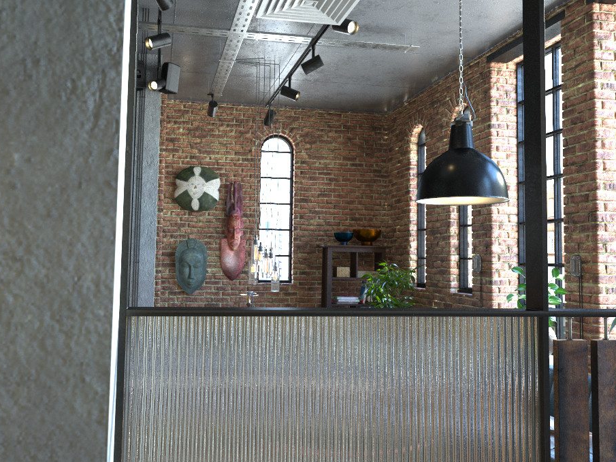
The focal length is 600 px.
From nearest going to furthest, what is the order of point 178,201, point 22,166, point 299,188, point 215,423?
point 22,166
point 215,423
point 178,201
point 299,188

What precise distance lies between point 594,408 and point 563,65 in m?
3.69

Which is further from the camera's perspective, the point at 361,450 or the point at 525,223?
the point at 525,223

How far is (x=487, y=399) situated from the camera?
1066 mm

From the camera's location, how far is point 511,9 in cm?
439

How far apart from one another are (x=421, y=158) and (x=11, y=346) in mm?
6309

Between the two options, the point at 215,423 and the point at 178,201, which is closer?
the point at 215,423

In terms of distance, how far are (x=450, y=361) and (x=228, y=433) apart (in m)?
0.39

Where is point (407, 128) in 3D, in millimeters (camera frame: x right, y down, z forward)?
(1109, -1157, 6814)

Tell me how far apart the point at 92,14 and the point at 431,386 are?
2.59ft

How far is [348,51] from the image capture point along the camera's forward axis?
5.24m

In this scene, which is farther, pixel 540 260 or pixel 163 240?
pixel 163 240

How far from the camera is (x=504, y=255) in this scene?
5.13 m

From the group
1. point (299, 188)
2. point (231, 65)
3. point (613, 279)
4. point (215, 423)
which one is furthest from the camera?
point (299, 188)

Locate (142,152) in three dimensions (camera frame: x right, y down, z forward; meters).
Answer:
(-1.47, -0.70, 5.22)

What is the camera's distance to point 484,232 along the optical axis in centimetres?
522

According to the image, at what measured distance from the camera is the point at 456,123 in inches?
140

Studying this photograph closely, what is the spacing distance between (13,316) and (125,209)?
0.78 feet

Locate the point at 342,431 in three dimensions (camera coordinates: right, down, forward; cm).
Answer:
(6, 33, 100)

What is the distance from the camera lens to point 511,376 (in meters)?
1.08

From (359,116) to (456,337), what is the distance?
256 inches

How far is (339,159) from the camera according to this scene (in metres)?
7.27

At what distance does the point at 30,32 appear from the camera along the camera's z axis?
769 mm
